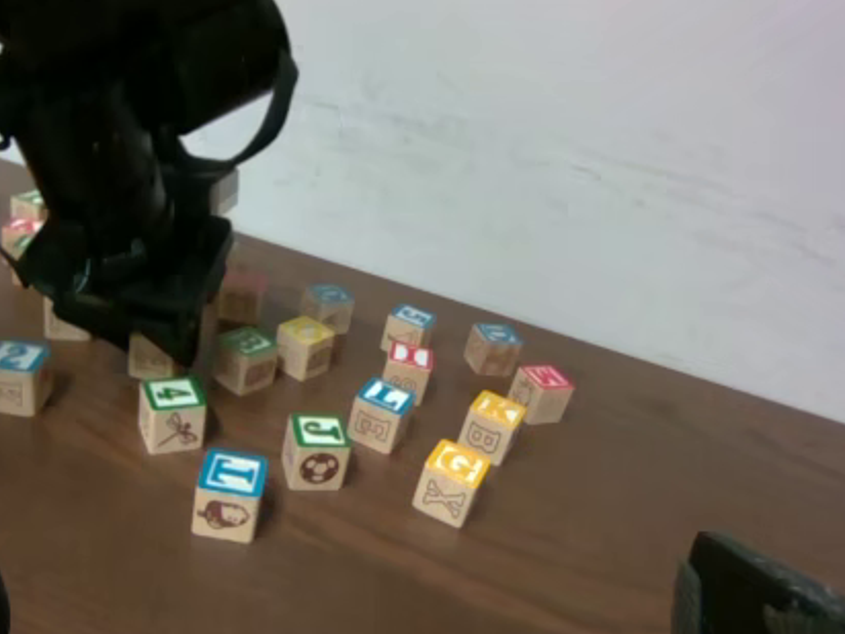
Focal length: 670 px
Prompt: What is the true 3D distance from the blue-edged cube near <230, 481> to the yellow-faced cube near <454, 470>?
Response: 5 inches

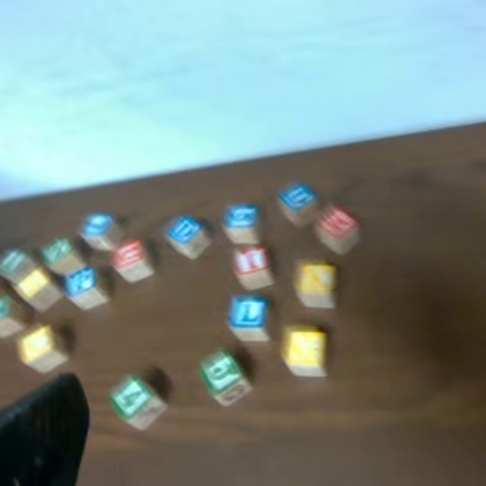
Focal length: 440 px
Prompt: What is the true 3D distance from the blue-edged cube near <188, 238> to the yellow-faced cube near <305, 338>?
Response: 7 inches

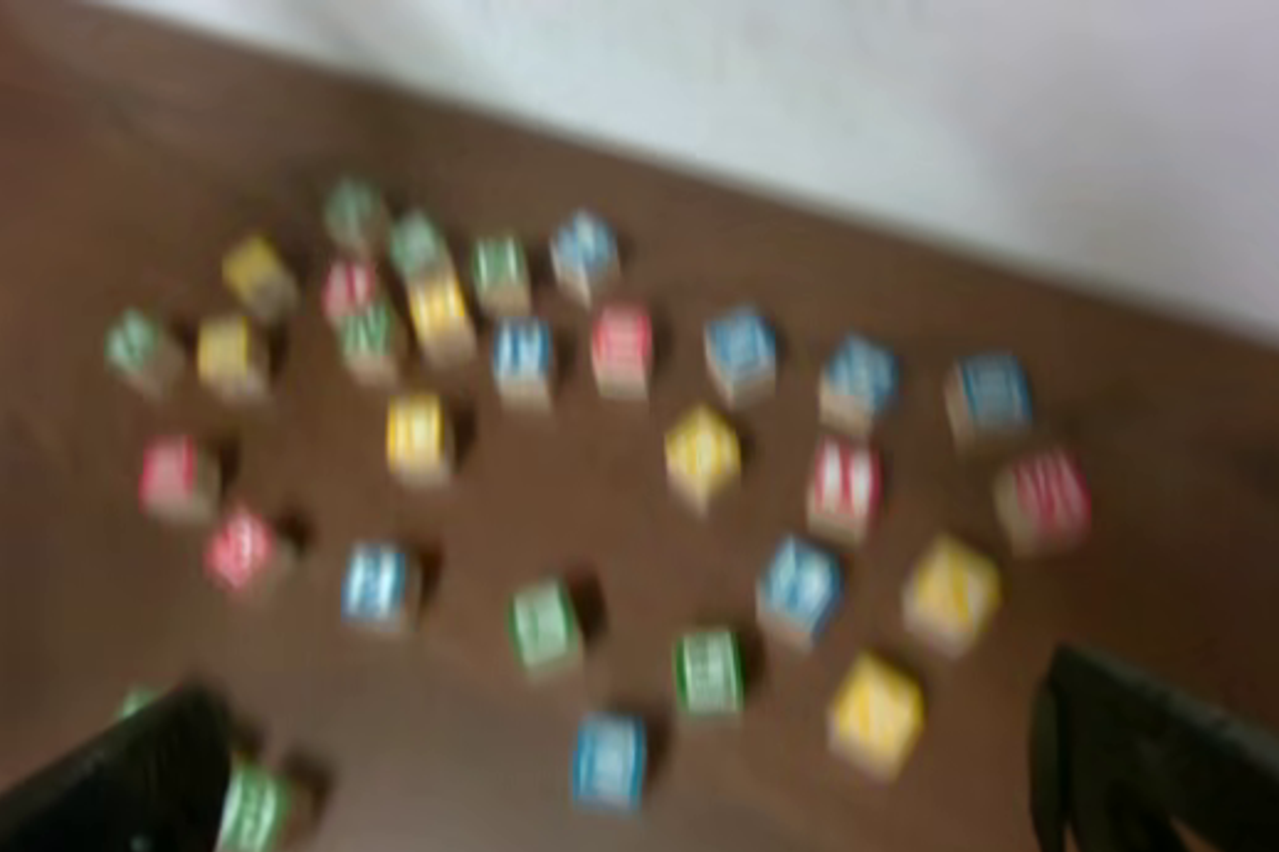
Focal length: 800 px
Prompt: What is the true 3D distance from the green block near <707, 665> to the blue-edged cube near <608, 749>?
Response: 2 inches

